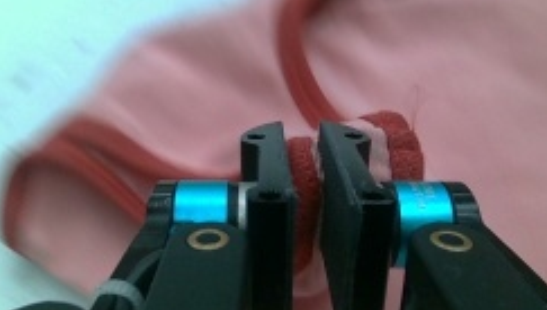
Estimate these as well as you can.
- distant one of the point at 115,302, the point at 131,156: point at 131,156
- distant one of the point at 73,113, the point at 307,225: point at 73,113
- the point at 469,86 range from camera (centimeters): 18
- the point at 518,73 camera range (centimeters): 18
